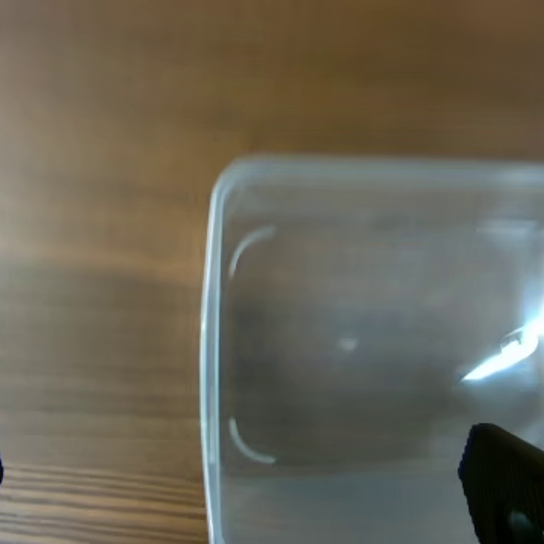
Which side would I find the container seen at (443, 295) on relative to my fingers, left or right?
right
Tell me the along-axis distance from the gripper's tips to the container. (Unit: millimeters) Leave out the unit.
212
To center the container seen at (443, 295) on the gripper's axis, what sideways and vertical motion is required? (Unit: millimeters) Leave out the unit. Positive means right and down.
[137, 82]
